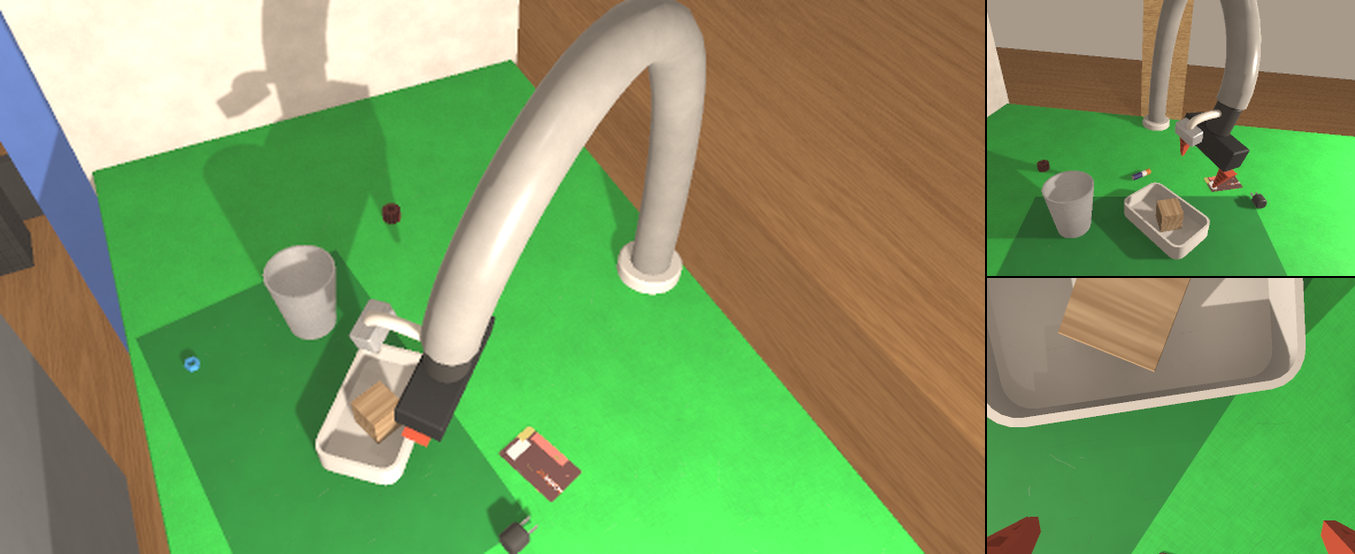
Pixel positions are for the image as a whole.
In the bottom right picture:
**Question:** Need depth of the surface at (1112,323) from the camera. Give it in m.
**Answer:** approx. 0.147 m

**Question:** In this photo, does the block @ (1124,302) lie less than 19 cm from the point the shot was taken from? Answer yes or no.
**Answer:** yes

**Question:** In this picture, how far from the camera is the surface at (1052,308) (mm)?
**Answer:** approx. 184 mm

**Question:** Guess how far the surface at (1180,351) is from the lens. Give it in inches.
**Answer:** approx. 7.8 in

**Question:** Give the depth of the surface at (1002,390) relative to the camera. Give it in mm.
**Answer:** approx. 185 mm

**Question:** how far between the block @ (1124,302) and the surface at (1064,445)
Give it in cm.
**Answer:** approx. 9.4 cm

